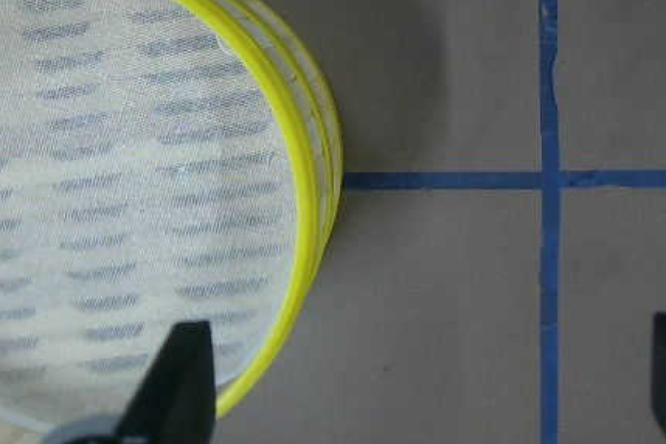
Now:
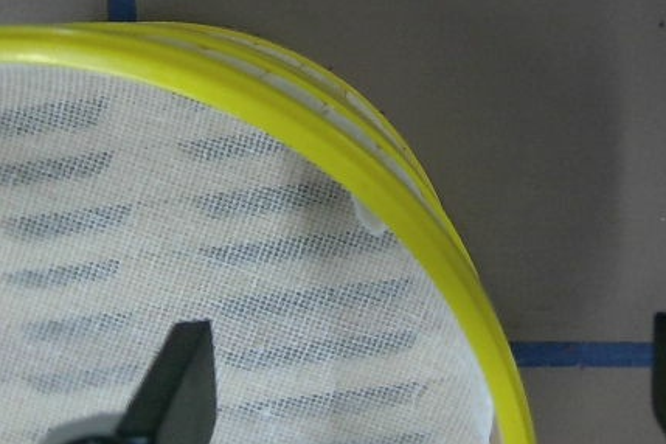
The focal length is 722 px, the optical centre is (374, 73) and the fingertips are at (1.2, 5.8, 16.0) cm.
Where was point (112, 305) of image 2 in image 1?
[94, 108]
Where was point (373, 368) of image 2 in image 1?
[242, 143]
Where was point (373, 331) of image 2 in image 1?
[241, 120]
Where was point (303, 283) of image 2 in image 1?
[200, 93]
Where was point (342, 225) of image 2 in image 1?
[221, 59]
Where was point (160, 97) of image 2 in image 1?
out of view
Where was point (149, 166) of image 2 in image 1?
[111, 27]
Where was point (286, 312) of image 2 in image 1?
[191, 110]
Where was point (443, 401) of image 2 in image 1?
[284, 161]
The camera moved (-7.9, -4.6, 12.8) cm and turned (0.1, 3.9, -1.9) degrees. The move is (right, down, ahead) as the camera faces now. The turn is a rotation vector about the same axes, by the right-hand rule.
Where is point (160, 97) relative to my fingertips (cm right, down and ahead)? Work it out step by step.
Same point in image 1: out of view, so can't triangulate
Depth ≈ 18.2 cm
Right of the camera = (x - centre x) * depth / focal length = (160 - 374) * 18.2 / 722 = -5.4 cm
Down from the camera = (y - centre y) * depth / focal length = (97 - 73) * 18.2 / 722 = 0.6 cm
Offset = (right, down, depth) - fingertips = (-5.4, 0.6, 18.2) - (1.2, 5.8, 16.0) = (-6.6, -5.2, 2.2) cm
Would the fingertips close on that exact spot? no
